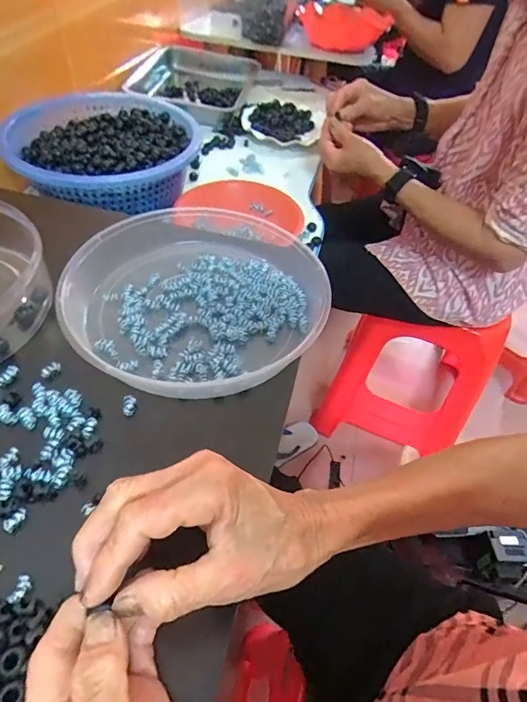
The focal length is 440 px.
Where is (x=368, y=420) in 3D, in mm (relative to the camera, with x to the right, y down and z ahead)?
(270, 179, 1134)

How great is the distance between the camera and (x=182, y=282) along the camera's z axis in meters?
0.436

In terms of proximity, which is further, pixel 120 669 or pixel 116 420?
pixel 116 420

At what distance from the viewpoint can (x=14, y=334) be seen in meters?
0.394

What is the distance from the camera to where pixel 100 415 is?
13.51 inches

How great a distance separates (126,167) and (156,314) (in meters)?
0.318

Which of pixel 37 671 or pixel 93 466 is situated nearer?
pixel 37 671

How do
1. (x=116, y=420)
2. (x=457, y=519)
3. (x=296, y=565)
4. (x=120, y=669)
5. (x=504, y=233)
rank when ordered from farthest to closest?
(x=504, y=233) > (x=116, y=420) > (x=457, y=519) > (x=296, y=565) > (x=120, y=669)

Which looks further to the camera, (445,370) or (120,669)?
(445,370)

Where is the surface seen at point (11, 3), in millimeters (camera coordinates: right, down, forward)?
(-617, -850, 1079)

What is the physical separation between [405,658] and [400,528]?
6.94 inches

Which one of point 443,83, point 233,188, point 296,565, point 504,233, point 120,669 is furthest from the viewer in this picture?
point 443,83

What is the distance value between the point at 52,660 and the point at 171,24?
54.81 inches

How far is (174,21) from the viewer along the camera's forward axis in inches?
45.31

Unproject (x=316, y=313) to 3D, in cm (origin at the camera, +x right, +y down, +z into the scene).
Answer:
(4.9, -3.5, 41.1)

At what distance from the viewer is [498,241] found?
2.033 feet

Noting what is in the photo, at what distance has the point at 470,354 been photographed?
0.906 metres

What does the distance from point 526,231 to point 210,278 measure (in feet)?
1.443

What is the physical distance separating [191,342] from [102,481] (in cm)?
13.4

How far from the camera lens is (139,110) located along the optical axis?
717 millimetres

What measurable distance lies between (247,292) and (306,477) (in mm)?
811

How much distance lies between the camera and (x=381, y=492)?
10.97 inches

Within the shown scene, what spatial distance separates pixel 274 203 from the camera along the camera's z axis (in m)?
0.718
